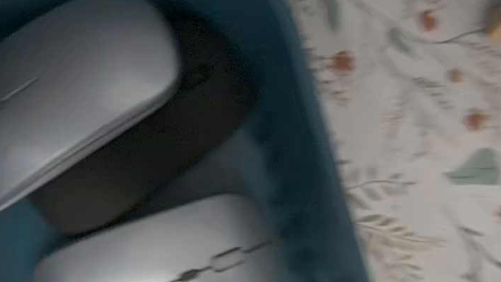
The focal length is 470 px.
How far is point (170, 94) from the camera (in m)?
0.185
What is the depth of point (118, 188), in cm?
20.3
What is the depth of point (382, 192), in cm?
24.4
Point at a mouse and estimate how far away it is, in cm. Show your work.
Position in the image: (58, 89)
Edge pixels: (6, 37), (85, 155)
Span in pixels = √((85 - 6)² + (155 - 37)²) = 142 px
Actual span ≈ 5.6 cm
Depth = focal length × actual span / span in pixels = 470 × 5.6 / 142 = 18.5 cm
